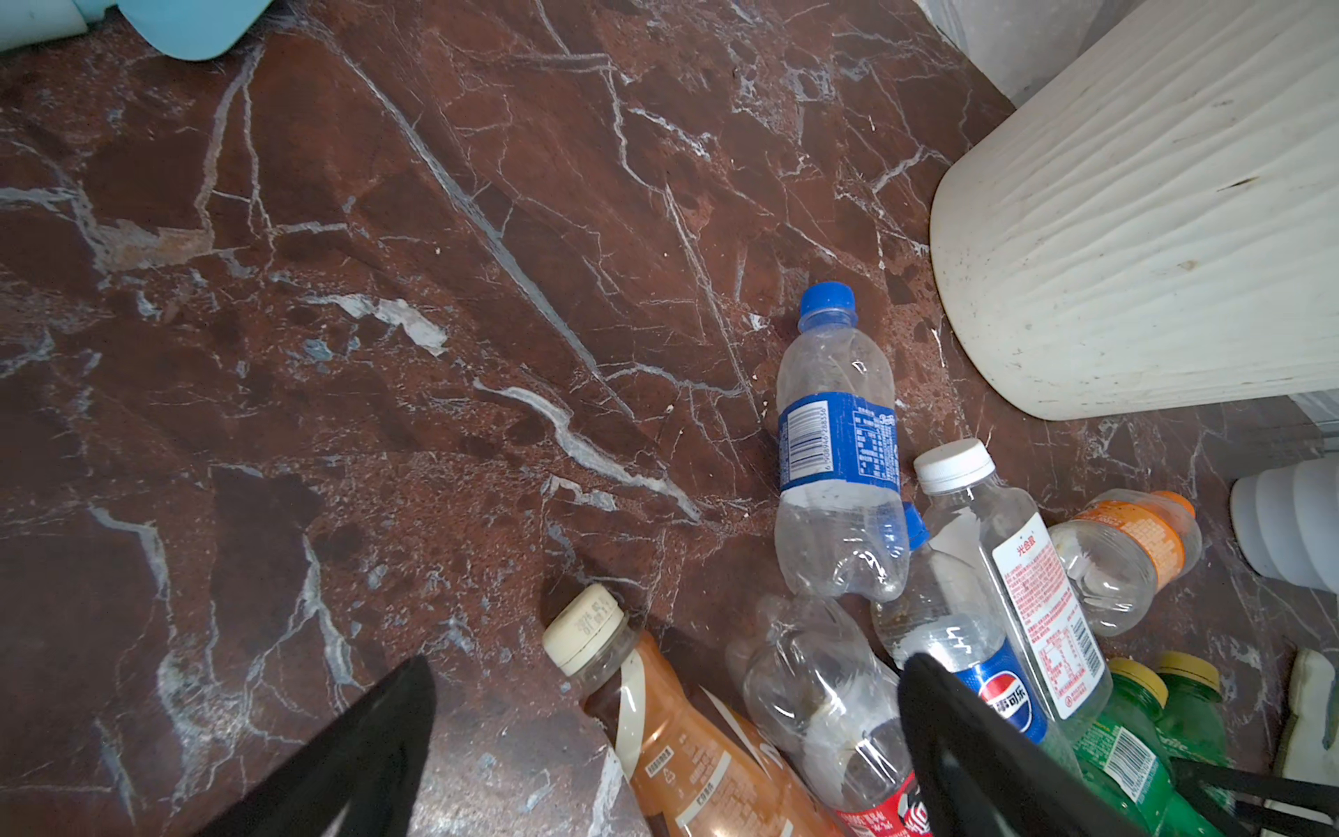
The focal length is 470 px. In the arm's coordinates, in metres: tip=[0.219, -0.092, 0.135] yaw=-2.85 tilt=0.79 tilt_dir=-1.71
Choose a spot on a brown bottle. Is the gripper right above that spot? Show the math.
Brown bottle: at (688, 760)
Spot straight below the gripper: (559, 613)
Gap right in the image ≈ 0.046 m
Gap up in the image ≈ -0.048 m
Image right, in the arm's axes = (cos(yaw), sin(yaw)) = (cos(-2.85), sin(-2.85)) = (-0.958, -0.287)
Image up, in the arm's axes = (-sin(yaw), cos(yaw)) = (0.287, -0.958)
Move = gap right · image right + gap up · image up = 0.046 · (-0.958, -0.287) + (-0.048) · (0.287, -0.958) = (-0.058, 0.033) m
New position = tip + move = (0.219, -0.092) + (-0.058, 0.033) = (0.161, -0.059) m
Distance to move = √((-0.058)² + 0.033²) = 0.067 m
Lined up (within 0.02 m)? 0.067 ≥ 0.02, so no
